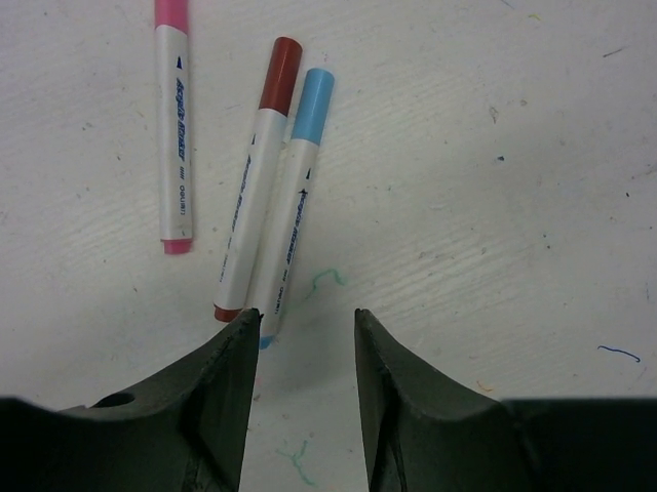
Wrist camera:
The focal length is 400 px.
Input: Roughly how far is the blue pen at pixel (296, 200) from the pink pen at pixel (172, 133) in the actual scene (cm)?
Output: 5.7
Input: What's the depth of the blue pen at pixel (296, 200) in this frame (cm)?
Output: 17.3
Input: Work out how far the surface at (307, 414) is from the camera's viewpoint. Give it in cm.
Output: 18.9
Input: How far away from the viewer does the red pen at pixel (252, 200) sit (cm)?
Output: 16.9
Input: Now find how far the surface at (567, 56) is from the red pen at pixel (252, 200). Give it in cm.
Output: 15.7
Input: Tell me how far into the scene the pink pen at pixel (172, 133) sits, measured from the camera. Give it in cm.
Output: 16.3
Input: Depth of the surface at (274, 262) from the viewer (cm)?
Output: 17.6
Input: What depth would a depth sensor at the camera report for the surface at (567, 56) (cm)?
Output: 18.1
